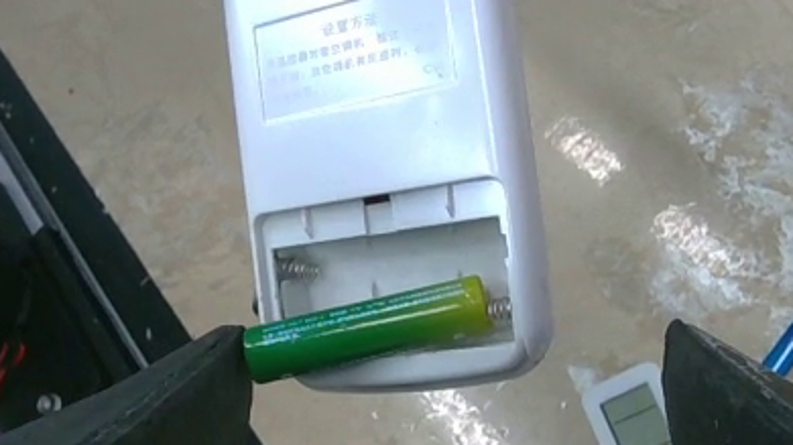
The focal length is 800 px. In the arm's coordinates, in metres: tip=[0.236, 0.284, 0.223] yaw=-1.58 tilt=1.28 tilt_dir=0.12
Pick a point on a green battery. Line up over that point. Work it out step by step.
Green battery: pixel (434, 315)
Going straight down, the gripper lands at: (453, 342)
Offset right in the image ≈ 0.004 m
Offset up in the image ≈ 0.000 m
Image right, in the arm's axes = (cos(yaw), sin(yaw)) = (cos(-1.58), sin(-1.58)) = (-0.009, -1.000)
Image up, in the arm's axes = (-sin(yaw), cos(yaw)) = (1.000, -0.009)
Move = offset right × image right + offset up × image up = 0.004 × (-0.009, -1.000) + 0.000 × (1.000, -0.009) = (0.000, -0.004) m
New position = tip + move = (0.236, 0.284) + (0.000, -0.004) = (0.236, 0.280) m
Length of the move = √(0.000² + (-0.004)²) = 0.004 m
Lined up before moving (within 0.02 m)? 0.004 < 0.02, so yes
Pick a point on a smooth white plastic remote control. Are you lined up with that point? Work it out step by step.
Smooth white plastic remote control: pixel (623, 407)
Going straight down, the gripper lands at: (453, 342)
Offset right in the image ≈ -0.009 m (measured parallel to the ground, though from here the point appears right of the landing spot)
Offset up in the image ≈ 0.018 m (measured parallel to the ground, though from here the point appears below the landing spot)
Image right, in the arm's axes = (cos(yaw), sin(yaw)) = (cos(-1.58), sin(-1.58)) = (-0.009, -1.000)
Image up, in the arm's axes = (-sin(yaw), cos(yaw)) = (1.000, -0.009)
Move = offset right × image right + offset up × image up = -0.009 × (-0.009, -1.000) + 0.018 × (1.000, -0.009) = (0.018, 0.009) m
New position = tip + move = (0.236, 0.284) + (0.018, 0.009) = (0.254, 0.293) m
Length of the move = √(0.018² + 0.009²) = 0.02012 m
Lined up (within 0.02 m)? 0.02012 ≥ 0.02, so no
